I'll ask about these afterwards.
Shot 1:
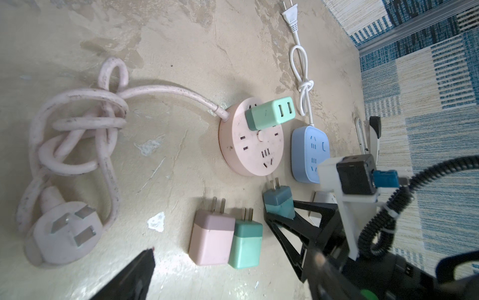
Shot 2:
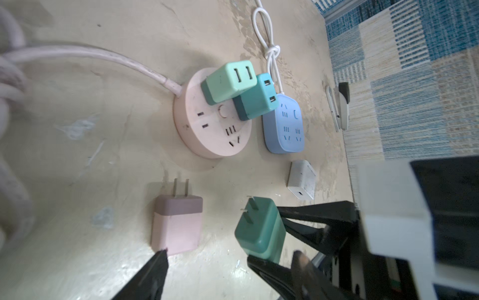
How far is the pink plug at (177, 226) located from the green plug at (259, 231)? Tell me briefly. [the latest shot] It's about 7.2 centimetres.
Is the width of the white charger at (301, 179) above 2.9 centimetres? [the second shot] Yes.
